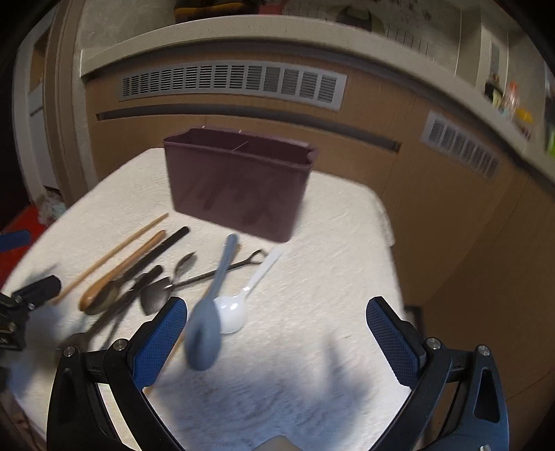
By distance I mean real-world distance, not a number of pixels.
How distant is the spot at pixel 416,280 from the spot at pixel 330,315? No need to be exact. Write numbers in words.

sixty centimetres

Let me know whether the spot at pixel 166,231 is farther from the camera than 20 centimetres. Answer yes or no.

yes

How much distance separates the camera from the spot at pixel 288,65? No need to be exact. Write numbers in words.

thirty-two centimetres

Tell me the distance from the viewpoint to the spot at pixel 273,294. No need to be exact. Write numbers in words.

twenty-one centimetres

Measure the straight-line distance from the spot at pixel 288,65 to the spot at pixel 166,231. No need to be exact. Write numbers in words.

thirty-eight centimetres

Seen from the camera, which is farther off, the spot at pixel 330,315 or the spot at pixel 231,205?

the spot at pixel 231,205

